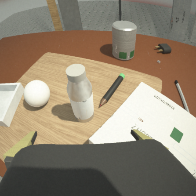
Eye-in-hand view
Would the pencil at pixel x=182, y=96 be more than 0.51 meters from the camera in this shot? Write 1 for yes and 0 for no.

0

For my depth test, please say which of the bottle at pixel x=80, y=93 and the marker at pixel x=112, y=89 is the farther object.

The marker.

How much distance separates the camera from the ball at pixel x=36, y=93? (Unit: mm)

273 millimeters.

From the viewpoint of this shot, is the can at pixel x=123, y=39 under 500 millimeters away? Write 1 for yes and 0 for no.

1

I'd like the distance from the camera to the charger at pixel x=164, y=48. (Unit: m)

0.426 meters.

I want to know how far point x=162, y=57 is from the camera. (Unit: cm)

43.1 centimeters.

